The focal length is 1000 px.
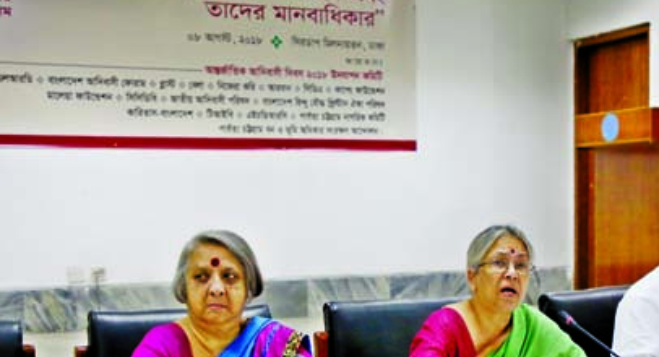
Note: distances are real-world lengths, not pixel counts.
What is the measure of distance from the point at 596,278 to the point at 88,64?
2.39 metres

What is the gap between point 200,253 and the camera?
2441 millimetres

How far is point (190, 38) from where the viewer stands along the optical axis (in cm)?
415

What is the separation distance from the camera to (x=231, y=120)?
4.20 m

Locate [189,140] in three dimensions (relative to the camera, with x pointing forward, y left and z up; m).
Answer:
(4.14, 0.57, 0.15)

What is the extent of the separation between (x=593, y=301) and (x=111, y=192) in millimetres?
1975

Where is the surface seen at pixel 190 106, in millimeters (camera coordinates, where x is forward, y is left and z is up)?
(4147, 567, 294)

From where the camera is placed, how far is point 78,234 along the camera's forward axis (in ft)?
13.1

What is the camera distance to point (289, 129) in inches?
170

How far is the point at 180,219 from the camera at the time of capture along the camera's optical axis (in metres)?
4.13

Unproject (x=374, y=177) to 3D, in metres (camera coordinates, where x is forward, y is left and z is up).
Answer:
(4.44, -0.20, 0.00)

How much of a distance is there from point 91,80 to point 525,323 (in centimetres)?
214

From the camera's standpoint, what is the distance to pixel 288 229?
428 cm

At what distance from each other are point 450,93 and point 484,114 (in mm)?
197

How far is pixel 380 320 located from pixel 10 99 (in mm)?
1864

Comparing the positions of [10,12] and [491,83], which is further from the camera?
[491,83]

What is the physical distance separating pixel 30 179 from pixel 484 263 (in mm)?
2048

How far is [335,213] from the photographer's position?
4.37 metres

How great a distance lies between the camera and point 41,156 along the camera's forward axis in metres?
3.95

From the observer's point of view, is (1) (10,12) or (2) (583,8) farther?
(2) (583,8)
